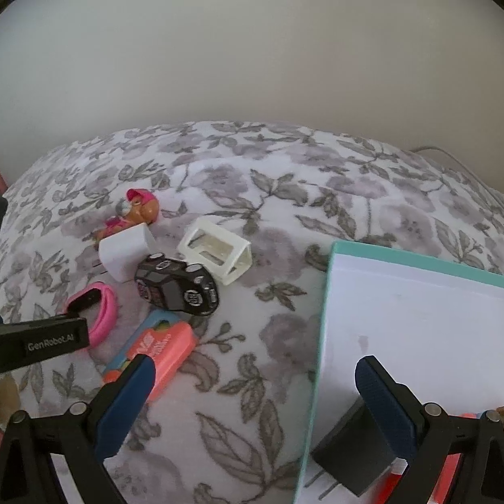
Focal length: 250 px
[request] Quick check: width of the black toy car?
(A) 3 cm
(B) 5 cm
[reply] A
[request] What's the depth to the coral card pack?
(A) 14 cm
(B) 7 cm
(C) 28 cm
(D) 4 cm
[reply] A
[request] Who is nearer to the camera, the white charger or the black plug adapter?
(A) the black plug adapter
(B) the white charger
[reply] A
